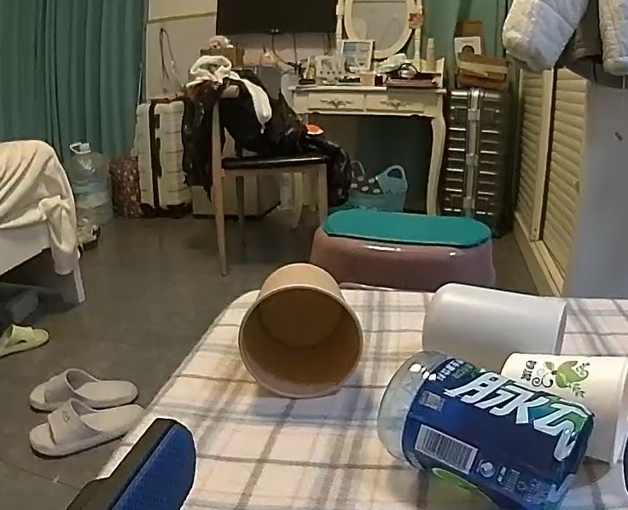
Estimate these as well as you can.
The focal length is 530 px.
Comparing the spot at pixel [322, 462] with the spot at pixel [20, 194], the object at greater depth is the spot at pixel [20, 194].
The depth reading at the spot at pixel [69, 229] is 5.4 feet.
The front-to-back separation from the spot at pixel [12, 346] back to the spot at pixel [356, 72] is 3.6 feet.
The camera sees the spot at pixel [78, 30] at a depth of 10.4 feet.
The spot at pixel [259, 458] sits 1.0 feet from the camera.
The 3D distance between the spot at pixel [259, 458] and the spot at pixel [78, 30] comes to 12.1 feet.
